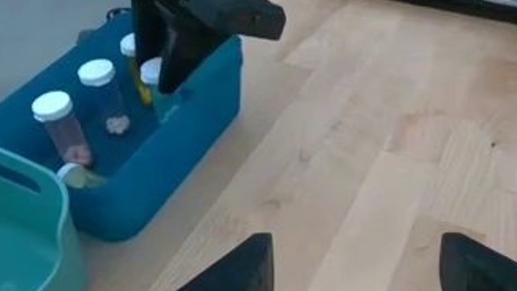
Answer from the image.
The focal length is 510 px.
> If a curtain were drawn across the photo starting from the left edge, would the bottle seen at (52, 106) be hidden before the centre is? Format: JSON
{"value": "yes"}
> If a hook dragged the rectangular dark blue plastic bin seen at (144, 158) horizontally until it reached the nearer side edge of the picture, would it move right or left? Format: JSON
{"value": "left"}
